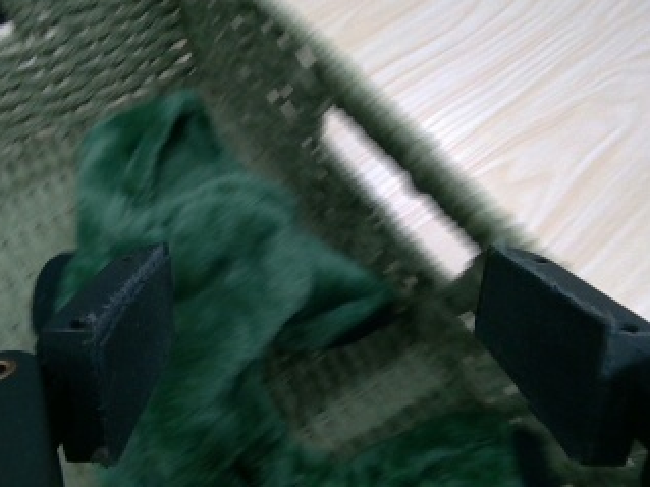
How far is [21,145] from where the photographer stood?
0.843ft

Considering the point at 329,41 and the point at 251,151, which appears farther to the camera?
the point at 329,41

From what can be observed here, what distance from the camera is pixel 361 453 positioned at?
0.199m

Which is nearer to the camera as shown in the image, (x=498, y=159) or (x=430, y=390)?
(x=430, y=390)

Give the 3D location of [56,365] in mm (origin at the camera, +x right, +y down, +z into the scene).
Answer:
(-40, 18, 62)

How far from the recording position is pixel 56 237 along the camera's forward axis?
0.770ft

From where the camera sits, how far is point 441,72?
32.3cm

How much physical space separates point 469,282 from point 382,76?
0.650 feet

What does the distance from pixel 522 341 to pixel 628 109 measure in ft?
0.992

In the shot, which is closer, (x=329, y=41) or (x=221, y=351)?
(x=221, y=351)

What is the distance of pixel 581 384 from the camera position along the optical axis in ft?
0.240

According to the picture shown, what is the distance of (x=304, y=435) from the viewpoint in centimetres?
20.2

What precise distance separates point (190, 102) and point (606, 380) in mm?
230

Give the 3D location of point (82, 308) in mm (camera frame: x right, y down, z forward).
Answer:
(-38, 10, 67)

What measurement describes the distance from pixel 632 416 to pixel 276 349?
0.166 metres

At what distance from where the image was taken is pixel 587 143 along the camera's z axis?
11.73 inches

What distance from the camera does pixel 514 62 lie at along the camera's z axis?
1.089 feet
